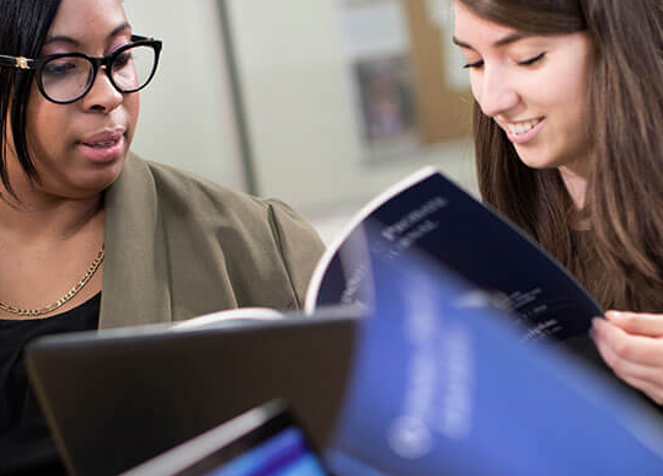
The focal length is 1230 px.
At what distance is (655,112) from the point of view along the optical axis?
1.50m

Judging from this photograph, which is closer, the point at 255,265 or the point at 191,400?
the point at 191,400

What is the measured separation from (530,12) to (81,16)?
2.01 ft

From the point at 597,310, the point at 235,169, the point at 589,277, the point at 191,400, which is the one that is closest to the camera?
the point at 191,400

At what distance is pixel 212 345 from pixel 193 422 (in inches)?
2.9

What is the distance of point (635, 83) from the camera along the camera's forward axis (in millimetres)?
1496

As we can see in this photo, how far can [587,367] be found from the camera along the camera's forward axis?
128 centimetres

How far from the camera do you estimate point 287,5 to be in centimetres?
462

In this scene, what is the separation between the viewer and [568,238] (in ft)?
5.36

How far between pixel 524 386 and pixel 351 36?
4.13 m

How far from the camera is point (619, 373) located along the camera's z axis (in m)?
1.14

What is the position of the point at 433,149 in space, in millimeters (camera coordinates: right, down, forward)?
(380, -328, 4587)

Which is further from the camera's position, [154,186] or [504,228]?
[154,186]

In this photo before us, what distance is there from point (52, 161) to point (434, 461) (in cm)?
123

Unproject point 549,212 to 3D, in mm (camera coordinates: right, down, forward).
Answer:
(296, -35, 1674)

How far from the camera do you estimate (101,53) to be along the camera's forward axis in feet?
5.60

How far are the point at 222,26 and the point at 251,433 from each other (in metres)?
4.04

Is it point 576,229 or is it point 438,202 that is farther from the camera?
point 576,229

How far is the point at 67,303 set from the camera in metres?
1.76

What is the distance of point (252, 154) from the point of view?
4746mm

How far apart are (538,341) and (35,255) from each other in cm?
97

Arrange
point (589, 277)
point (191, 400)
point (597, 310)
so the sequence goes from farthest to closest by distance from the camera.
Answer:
point (589, 277), point (597, 310), point (191, 400)

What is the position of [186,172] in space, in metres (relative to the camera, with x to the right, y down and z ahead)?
(-0.23, -0.10, 1.91)
